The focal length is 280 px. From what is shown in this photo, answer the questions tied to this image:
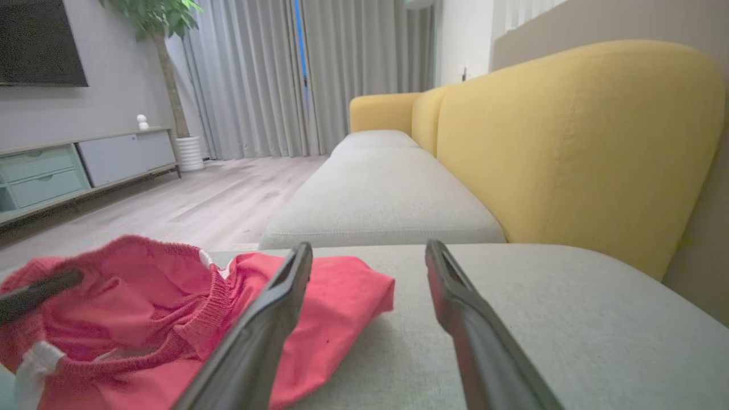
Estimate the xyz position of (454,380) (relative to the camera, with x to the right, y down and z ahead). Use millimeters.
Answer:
(69, 118, 215)

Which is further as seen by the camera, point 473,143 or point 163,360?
point 473,143

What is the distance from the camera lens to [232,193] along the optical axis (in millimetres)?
2169

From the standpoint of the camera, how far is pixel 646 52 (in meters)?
0.42

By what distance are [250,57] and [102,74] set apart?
1507mm

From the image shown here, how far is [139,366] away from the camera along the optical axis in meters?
0.20

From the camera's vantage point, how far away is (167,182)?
2.63 meters

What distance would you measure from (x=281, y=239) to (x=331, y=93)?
3223 millimetres

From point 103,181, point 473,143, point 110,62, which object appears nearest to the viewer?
point 473,143

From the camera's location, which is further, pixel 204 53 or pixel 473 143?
pixel 204 53

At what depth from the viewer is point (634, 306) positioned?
11.45 inches

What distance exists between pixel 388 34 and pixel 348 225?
3311mm

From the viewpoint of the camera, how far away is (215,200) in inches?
78.33

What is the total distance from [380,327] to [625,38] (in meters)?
0.94

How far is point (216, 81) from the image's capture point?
11.038 ft

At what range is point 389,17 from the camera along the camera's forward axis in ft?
9.96

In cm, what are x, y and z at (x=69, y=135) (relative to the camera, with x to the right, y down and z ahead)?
(-223.8, -70.3, 202.0)

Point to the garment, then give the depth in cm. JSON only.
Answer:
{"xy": [143, 301], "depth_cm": 22.9}
